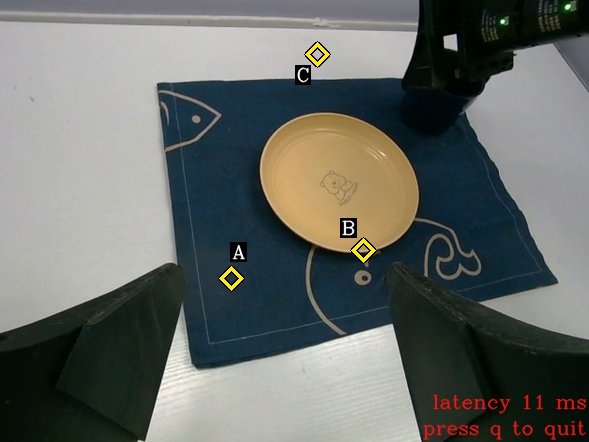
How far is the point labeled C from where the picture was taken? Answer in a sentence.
The point labeled C appears at a camera distance of 57.8 centimetres.
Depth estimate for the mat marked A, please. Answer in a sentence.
The camera's distance to the mat marked A comes out to 38.4 centimetres.
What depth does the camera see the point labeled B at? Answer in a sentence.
The camera's distance to the point labeled B comes out to 41.2 centimetres.
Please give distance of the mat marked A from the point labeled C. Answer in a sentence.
From the mat marked A to the point labeled C it is 38.9 centimetres.
